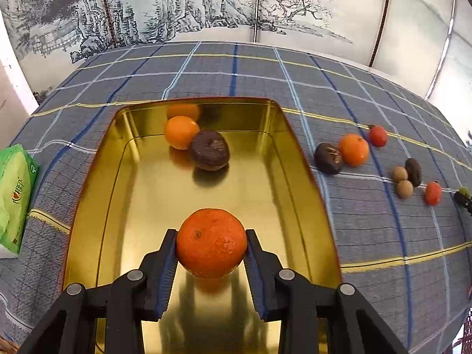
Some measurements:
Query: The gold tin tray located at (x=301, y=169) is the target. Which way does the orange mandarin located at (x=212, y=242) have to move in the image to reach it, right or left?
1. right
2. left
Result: 1
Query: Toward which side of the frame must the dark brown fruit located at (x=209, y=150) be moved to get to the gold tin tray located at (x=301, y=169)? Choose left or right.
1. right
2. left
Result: 1
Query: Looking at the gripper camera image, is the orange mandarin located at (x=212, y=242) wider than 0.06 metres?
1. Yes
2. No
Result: 2
